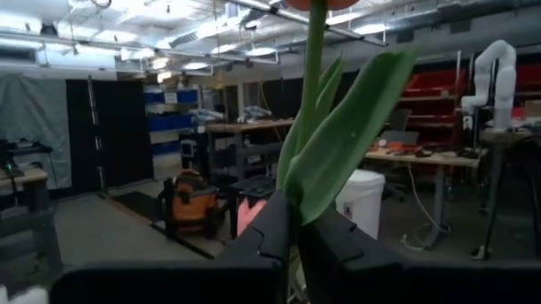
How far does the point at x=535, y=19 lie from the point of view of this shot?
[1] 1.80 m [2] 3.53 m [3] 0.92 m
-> 2
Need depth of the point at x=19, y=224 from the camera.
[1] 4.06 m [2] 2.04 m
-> 2
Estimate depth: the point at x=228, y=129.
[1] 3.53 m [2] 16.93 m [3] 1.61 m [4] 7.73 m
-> 1
